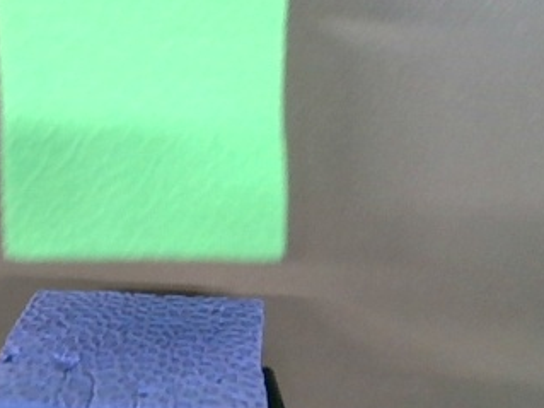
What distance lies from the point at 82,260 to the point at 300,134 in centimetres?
7.7

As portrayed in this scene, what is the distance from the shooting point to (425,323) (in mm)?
208

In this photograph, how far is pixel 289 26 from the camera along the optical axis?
18.7cm

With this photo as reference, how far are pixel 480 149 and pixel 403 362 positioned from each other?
0.068 meters

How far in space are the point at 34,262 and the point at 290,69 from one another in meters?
0.098

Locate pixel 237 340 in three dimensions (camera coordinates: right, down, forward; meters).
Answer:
(-0.008, 0.031, 0.155)

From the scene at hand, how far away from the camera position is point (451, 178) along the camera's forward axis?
0.650 feet

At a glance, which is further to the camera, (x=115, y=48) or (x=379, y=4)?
(x=379, y=4)

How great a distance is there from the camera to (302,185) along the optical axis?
19.7cm

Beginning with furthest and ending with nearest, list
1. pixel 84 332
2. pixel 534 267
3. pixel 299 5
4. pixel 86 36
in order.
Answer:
pixel 534 267, pixel 299 5, pixel 84 332, pixel 86 36

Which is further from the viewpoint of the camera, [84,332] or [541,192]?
[541,192]

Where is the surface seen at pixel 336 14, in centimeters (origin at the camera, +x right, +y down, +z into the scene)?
(1.8, -5.3, 18.6)

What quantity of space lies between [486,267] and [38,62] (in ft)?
0.463

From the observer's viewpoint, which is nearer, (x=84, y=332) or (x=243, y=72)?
(x=243, y=72)

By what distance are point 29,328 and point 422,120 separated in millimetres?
120

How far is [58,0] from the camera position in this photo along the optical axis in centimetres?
12.7

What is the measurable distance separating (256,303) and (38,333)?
59 mm

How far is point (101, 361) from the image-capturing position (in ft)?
0.464

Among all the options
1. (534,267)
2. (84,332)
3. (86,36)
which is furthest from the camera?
(534,267)

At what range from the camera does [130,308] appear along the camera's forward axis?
0.167 meters

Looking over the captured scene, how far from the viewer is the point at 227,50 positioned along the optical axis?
0.130m

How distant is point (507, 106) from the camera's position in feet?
0.635

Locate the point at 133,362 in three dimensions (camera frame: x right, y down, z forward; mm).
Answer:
(-30, 34, 142)
